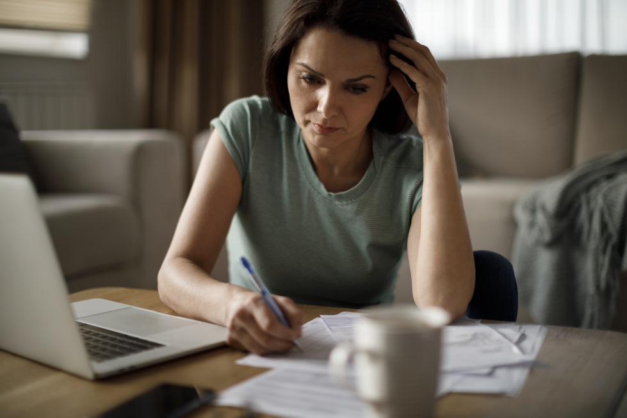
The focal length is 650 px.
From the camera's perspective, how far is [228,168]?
1.22 meters

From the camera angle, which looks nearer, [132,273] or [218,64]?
[132,273]

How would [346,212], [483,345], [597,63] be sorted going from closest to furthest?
[483,345], [346,212], [597,63]

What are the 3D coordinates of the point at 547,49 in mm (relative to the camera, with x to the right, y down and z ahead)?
(1314, -896, 3658)

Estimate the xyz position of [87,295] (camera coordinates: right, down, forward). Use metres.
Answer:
(-0.36, 0.14, 1.05)

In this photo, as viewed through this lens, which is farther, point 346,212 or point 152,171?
point 152,171

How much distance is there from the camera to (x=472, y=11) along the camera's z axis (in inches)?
148

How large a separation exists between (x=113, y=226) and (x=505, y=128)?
183cm

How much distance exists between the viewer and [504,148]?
3080 mm

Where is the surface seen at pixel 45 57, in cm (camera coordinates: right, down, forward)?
(-148, -83, 359)

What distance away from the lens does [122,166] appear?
256 cm

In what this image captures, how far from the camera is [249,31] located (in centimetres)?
423

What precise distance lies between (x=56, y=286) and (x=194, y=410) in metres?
0.18

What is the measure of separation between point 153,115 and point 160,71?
0.27 meters

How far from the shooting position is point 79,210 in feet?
7.41

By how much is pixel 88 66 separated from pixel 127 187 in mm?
1619

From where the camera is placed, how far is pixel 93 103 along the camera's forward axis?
389 cm

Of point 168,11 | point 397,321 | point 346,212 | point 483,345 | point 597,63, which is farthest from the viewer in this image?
point 168,11

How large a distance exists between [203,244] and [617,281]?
1.59 meters

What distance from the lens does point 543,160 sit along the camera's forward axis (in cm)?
302

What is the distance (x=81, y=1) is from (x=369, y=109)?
3082 mm

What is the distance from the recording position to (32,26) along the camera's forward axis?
348 cm
